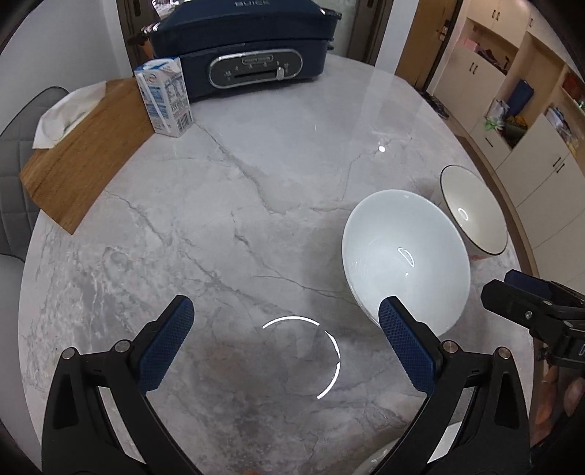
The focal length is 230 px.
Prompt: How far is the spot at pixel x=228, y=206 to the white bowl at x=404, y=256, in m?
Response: Looks like 0.195 m.

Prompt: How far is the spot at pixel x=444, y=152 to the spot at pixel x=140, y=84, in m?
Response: Looks like 0.528 m.

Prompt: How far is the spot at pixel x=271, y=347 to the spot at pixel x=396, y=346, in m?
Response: Looks like 0.131 m.

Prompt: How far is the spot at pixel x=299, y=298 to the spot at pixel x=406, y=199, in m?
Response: Looks like 0.139 m.

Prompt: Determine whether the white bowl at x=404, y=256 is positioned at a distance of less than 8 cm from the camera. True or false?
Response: False

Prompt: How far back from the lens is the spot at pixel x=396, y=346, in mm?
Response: About 83 mm from the camera.

